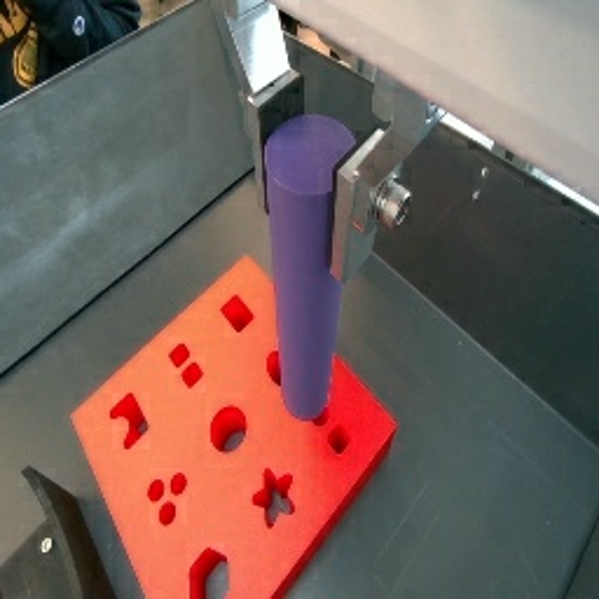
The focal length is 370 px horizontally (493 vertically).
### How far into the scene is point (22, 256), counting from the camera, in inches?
About 18.4 in.

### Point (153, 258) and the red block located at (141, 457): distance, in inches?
About 10.2 in apart.

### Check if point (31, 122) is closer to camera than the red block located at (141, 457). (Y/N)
N

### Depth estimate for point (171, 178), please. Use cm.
Close to 55.2 cm.

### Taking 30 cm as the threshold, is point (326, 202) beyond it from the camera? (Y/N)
N

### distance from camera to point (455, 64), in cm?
It's 6.7 cm away.

